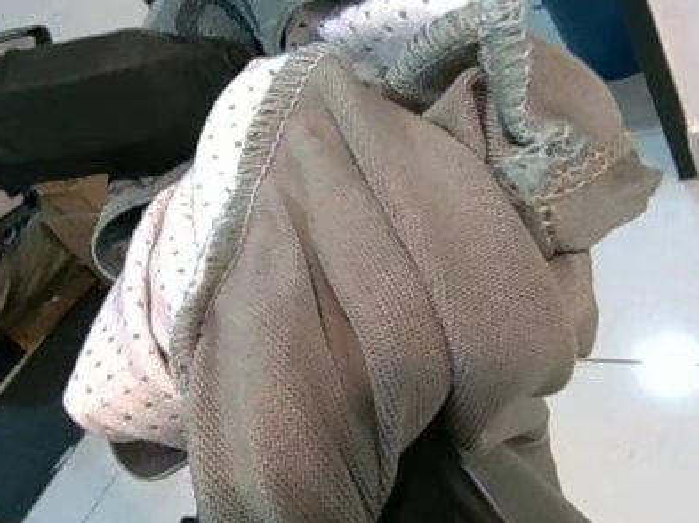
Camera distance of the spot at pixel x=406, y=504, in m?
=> The estimated depth of the spot at pixel x=406, y=504 from the camera is 0.072 m.
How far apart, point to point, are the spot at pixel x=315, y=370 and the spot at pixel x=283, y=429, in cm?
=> distance from the spot at pixel x=315, y=370 to the spot at pixel x=283, y=429 is roughly 1.0 cm
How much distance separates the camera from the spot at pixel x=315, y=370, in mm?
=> From the viewpoint of this photo, the spot at pixel x=315, y=370 is 77 mm away.
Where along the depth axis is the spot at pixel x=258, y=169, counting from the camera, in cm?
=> Looking through the camera, the spot at pixel x=258, y=169 is about 8.7 cm away.
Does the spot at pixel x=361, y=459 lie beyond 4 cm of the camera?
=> Yes.
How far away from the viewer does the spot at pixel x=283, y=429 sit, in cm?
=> From the viewpoint of this photo, the spot at pixel x=283, y=429 is 6.8 cm away.
